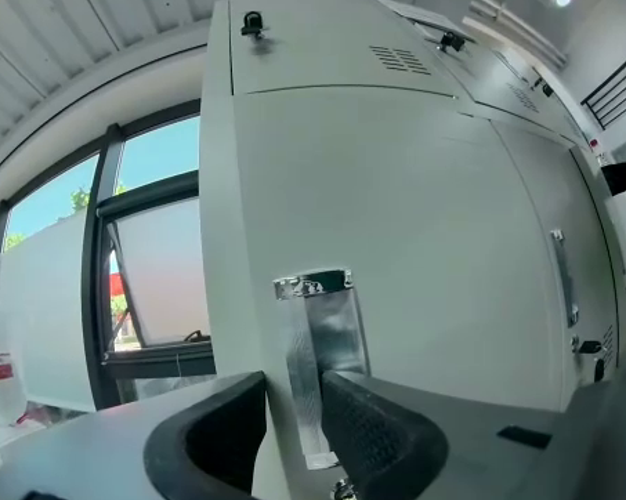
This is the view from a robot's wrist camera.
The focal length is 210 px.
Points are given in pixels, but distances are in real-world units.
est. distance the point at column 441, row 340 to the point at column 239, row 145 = 19.4 cm
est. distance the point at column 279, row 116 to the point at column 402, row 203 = 11.3 cm
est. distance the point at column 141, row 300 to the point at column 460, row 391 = 140.0 cm
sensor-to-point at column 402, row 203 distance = 14.1 cm
